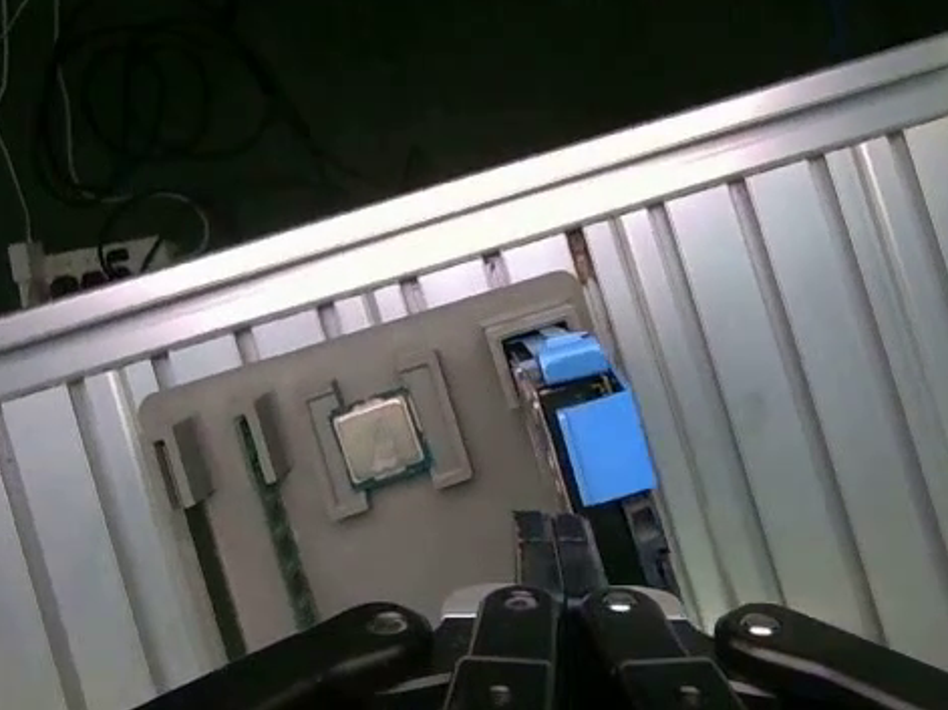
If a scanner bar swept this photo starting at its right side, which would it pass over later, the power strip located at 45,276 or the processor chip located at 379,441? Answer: The power strip
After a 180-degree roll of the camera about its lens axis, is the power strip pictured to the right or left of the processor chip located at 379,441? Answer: Right
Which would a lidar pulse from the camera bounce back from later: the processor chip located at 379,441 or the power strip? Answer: The power strip
